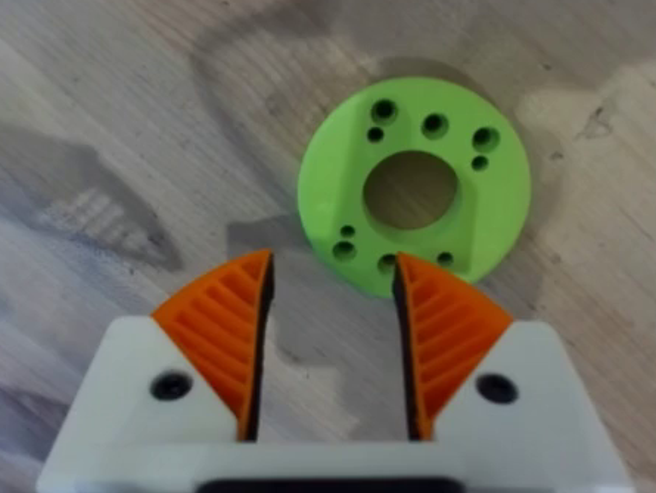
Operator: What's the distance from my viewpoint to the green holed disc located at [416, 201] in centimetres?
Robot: 22.7 cm
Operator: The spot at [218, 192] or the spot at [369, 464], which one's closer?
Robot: The spot at [369, 464]
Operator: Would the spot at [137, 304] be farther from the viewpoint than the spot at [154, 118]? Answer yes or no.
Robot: Yes
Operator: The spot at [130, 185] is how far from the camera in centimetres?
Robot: 23.4 cm
